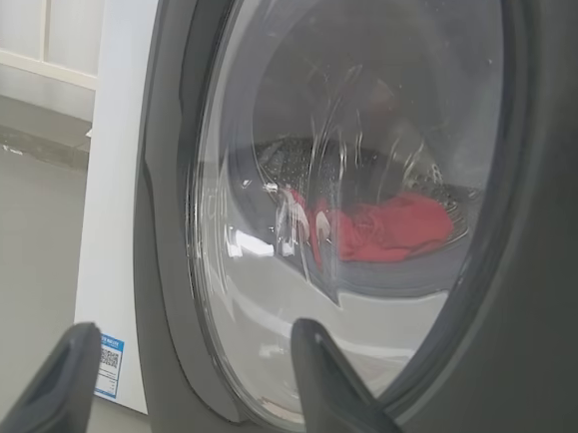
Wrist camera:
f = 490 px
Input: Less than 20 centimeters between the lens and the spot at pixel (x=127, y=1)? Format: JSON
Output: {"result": false}
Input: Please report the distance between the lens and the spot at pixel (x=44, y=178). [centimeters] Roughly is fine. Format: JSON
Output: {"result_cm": 116}
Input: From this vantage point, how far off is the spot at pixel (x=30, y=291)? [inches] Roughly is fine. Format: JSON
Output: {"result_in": 32}
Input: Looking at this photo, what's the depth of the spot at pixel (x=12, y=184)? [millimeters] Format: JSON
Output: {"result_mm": 1106}
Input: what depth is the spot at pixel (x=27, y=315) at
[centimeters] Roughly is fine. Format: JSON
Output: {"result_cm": 77}
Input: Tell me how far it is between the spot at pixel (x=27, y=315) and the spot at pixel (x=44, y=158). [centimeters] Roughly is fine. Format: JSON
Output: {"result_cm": 53}
